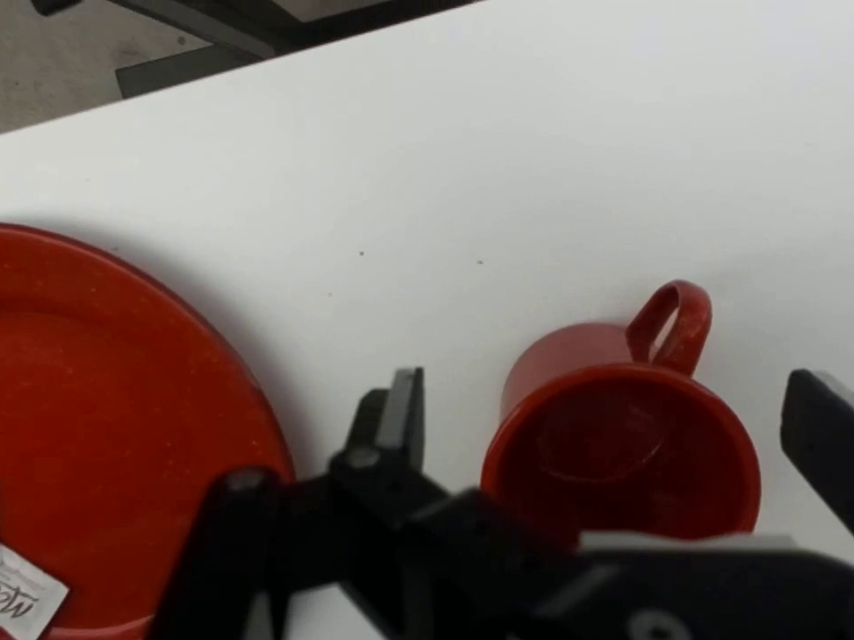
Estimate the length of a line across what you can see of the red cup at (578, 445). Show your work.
Real size ~ 8.2 cm
Endpoints: (482, 475), (723, 402)
Size in the image = sqrt((723 - 482)**2 + (475 - 402)**2) = 252 px
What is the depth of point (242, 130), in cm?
27.9
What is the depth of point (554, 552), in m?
0.086
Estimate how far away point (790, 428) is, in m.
0.158
